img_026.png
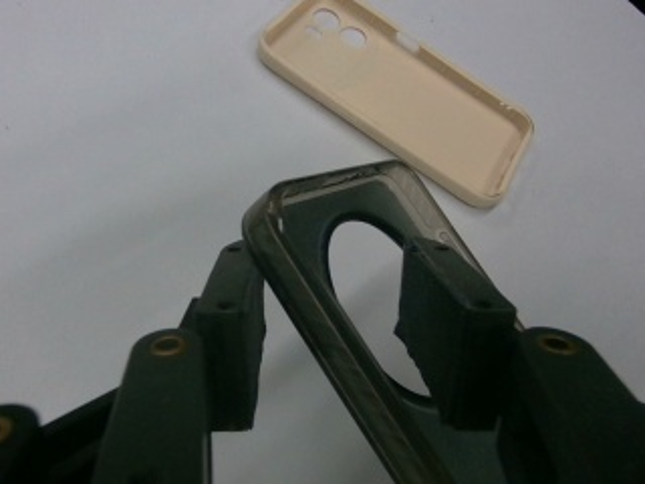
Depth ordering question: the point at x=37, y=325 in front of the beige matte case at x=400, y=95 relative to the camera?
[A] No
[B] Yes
B

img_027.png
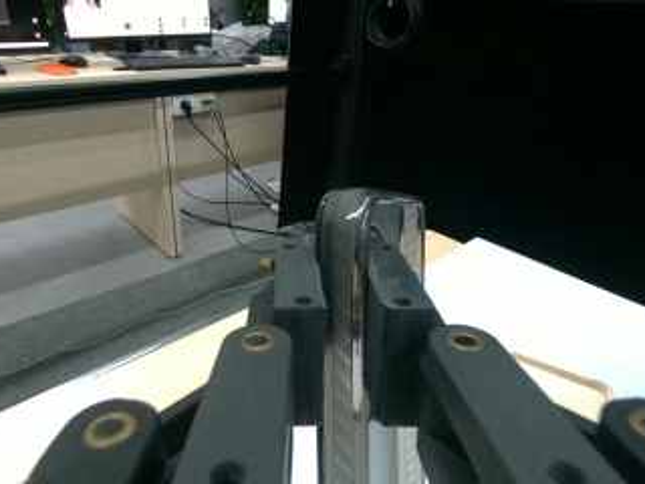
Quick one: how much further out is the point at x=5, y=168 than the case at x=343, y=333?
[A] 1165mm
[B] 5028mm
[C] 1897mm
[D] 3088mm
A

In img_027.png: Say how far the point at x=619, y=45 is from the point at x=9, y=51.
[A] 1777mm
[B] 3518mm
A

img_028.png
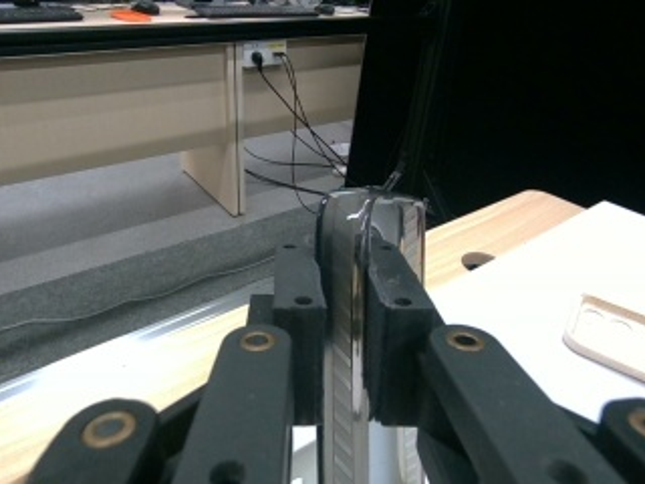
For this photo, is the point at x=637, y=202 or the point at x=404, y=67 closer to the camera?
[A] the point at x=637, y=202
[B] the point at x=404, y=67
A

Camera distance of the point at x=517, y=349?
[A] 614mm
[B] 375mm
B

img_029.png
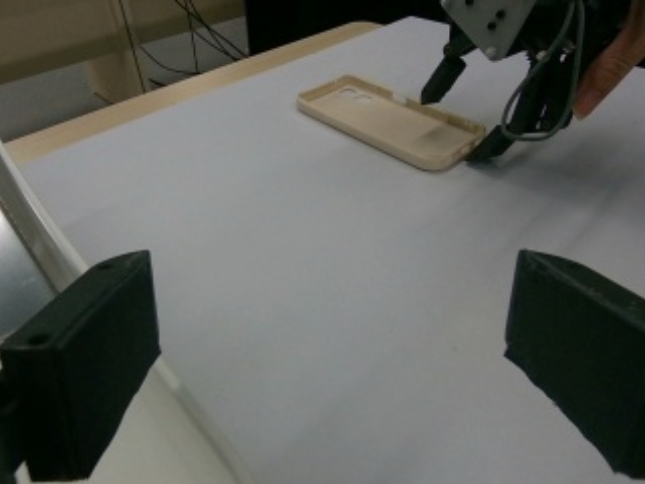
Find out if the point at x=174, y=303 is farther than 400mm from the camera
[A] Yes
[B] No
B

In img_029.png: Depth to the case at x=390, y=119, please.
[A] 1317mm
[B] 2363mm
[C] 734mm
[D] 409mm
D

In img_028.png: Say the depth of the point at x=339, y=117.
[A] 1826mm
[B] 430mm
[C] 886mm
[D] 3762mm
A

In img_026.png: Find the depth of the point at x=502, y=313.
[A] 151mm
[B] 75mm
B

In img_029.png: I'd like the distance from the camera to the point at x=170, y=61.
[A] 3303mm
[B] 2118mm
B

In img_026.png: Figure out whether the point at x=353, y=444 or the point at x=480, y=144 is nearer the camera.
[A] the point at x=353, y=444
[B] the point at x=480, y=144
A

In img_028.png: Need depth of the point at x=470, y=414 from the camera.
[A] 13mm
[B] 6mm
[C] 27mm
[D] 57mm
D

